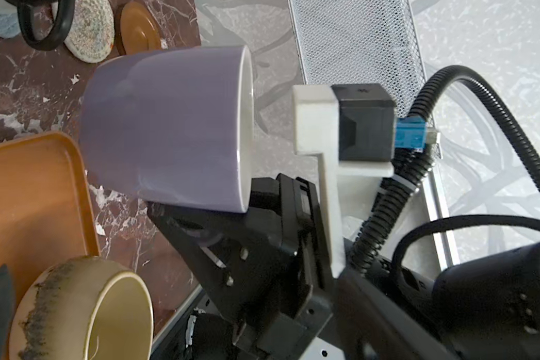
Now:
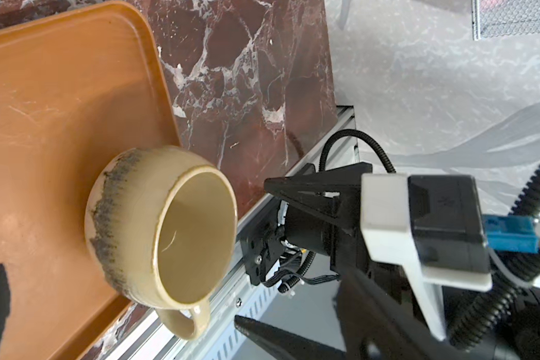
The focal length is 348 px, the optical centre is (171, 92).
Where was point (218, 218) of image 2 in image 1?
[136, 328]
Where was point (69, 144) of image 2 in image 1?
[1, 260]
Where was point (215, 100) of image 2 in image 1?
[130, 219]
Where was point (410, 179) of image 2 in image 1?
moved
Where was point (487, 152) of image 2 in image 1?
hidden
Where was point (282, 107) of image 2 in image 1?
hidden
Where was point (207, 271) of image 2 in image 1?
out of view
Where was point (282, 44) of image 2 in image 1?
hidden
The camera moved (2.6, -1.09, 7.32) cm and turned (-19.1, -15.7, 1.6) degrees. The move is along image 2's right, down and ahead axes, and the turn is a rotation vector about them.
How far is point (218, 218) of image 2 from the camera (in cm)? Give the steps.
Match in image 1: (136, 328)
Lens distortion: small, but non-square pixels can throw off triangulation
Depth by eye ≈ 26.1 cm
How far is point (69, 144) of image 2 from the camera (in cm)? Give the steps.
Match in image 1: (1, 260)
Lens distortion: small, but non-square pixels can throw off triangulation
Depth by eye ≈ 26.0 cm
